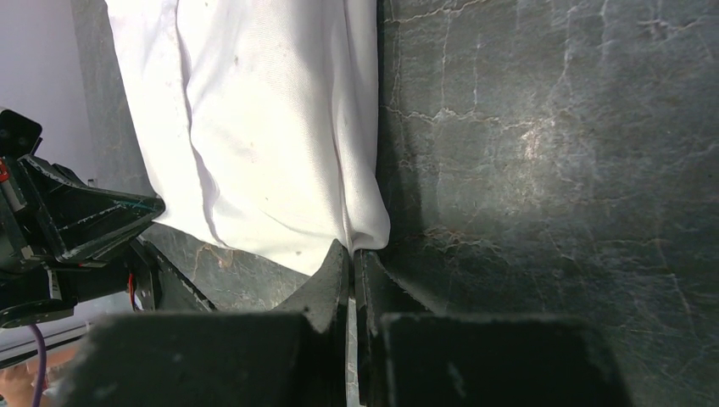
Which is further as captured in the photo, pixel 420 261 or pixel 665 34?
pixel 420 261

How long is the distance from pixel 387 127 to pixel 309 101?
0.030 meters

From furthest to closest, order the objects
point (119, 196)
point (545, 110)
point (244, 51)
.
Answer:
point (119, 196) → point (244, 51) → point (545, 110)

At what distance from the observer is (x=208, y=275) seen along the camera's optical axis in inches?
11.62

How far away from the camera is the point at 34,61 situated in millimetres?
583

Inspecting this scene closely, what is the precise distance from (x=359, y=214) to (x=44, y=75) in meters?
0.725

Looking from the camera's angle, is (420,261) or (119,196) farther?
(119,196)

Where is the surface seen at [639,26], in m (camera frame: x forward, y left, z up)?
(0.080, -0.062, 0.039)

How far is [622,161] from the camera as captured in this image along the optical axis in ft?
0.280

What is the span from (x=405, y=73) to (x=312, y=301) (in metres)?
0.084

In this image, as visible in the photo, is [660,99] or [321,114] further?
[321,114]

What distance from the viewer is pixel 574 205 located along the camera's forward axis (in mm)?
94

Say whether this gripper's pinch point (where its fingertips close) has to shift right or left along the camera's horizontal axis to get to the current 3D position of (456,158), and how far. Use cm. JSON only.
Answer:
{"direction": "right", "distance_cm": 3.3}

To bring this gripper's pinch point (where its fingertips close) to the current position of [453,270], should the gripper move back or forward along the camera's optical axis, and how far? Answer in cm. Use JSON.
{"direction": "back", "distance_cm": 2.5}

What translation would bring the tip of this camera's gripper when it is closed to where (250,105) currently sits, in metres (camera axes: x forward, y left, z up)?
(0.001, 0.042, 0.058)

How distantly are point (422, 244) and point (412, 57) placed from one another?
65mm

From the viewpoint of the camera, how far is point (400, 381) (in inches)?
1.21

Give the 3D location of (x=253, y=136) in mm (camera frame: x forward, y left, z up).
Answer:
(156, 44, 29)

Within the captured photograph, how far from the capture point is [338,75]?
0.125m

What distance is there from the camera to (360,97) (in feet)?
0.420

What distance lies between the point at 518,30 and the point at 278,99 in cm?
8.1

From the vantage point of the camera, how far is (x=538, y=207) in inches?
3.97

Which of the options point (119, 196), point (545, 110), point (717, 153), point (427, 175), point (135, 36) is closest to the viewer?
point (717, 153)

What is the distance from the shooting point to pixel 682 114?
77mm

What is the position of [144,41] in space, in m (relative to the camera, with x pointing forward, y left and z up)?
(0.240, 0.141, 0.108)

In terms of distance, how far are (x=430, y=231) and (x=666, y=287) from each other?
65 mm

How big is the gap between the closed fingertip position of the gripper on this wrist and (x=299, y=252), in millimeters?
31
